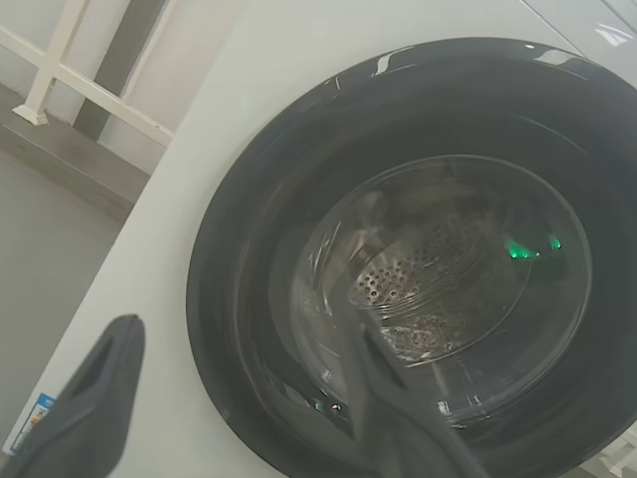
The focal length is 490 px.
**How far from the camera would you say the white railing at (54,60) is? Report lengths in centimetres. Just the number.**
118.6

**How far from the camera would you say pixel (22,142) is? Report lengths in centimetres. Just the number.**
112.5

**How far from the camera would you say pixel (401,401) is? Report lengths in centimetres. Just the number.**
7.6

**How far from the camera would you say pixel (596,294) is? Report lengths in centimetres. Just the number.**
49.4

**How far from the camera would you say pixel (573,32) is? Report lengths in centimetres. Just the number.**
42.7

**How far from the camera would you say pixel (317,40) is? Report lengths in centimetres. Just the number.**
39.8

